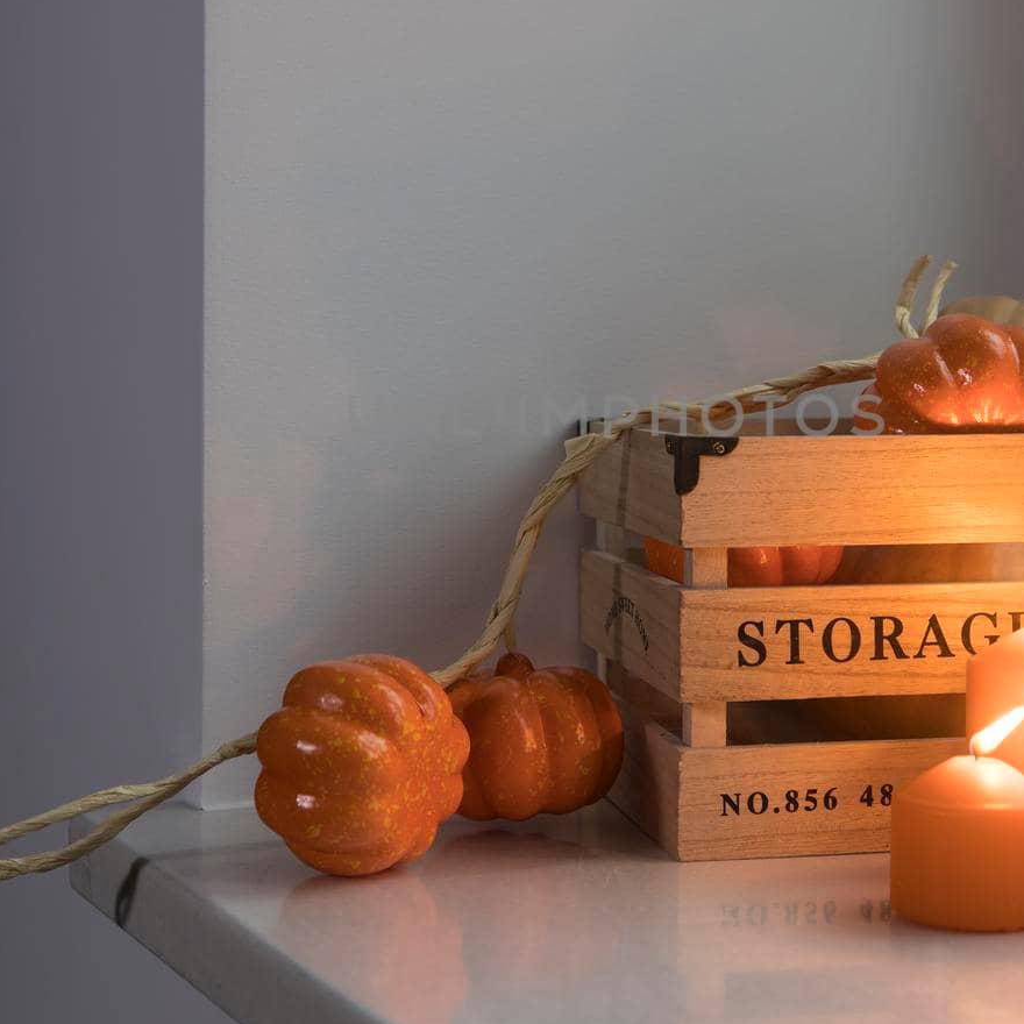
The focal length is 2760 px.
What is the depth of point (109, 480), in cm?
122.8
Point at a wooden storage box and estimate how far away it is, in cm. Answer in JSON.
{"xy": [872, 654], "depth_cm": 106.1}
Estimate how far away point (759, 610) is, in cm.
105.0
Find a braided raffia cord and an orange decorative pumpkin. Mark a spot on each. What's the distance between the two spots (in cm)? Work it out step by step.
Braided raffia cord: at (491, 627), depth: about 110.3 cm
Orange decorative pumpkin: at (360, 763), depth: about 98.8 cm
Difference across the image: about 5.8 cm
Depth difference = 110.3 - 98.8 = 11.5 cm
Distance = sqrt(difference across the image^2 + depth difference^2) = sqrt(5.8^2 + 11.5^2) = 12.9 cm
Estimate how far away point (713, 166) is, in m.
1.242
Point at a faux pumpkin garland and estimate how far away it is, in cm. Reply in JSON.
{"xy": [413, 739], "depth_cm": 100.3}
